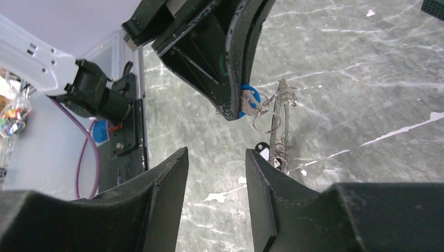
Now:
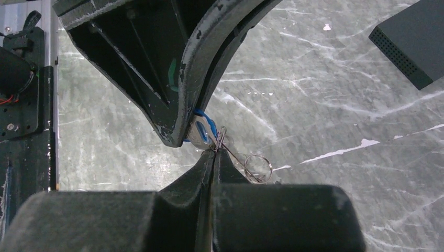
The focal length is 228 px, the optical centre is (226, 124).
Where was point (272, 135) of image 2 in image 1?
[326, 123]
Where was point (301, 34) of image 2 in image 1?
[344, 26]
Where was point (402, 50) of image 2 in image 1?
out of view
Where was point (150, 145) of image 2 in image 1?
[217, 147]
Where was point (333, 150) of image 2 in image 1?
[396, 128]
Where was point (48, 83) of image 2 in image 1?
[140, 111]
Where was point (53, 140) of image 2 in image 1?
[145, 153]
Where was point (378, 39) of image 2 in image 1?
[433, 8]
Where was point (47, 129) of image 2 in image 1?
[141, 145]
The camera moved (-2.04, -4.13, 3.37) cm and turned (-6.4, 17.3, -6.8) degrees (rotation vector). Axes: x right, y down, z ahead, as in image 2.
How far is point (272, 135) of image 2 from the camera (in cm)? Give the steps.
In image 1: (326, 123)
Lens distortion: small
Without the rotation = (326, 123) rotated by (6.4, -17.3, 6.8) degrees = (253, 105)
Shift in y = 105 − 135 = -30 px
Pixels from centre = 105 − 124 = -19 px
Depth = (focal length × move down − pixels from centre × move ahead) / shift = (228 × (-4.13) − (-19) × 3.37) / (-30) = (-941.64 − (-64.03)) / (-30) = -877.61 / (-30) = 29.3 cm
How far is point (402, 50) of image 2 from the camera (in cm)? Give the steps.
In image 1: out of view, so can't triangulate
Depth ≈ 28.4 cm
